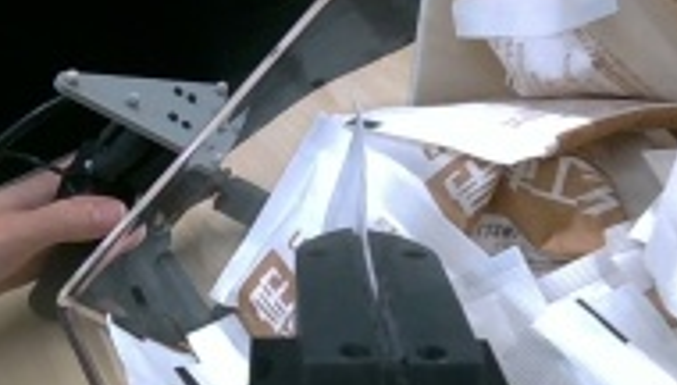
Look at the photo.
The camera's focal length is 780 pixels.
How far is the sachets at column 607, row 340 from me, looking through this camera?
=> 11.5 cm.
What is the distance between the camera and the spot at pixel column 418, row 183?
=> 15.4 cm.
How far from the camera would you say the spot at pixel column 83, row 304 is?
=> 16.0 cm.
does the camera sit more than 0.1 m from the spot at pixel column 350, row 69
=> Yes.
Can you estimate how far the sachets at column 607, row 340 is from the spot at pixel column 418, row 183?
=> 5.2 cm.
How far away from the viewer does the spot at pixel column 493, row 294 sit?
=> 12.6 cm.
